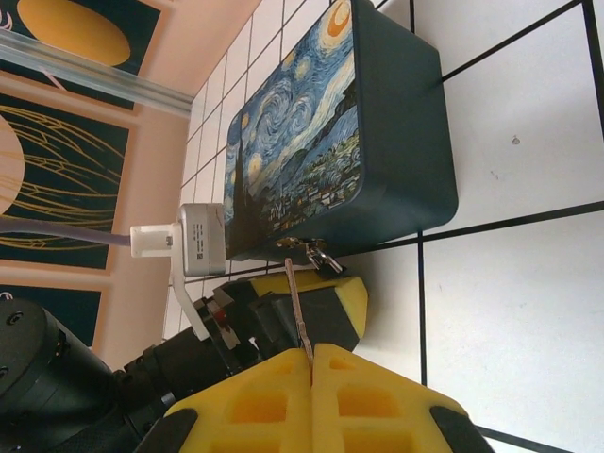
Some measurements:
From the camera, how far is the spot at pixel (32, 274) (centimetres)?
66.5 cm
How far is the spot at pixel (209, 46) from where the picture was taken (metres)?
0.696 m
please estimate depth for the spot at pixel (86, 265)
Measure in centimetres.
70.9 cm
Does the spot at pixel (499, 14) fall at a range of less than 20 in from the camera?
yes
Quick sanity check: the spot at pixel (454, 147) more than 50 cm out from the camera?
no
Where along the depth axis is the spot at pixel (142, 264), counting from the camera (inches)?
30.1 in
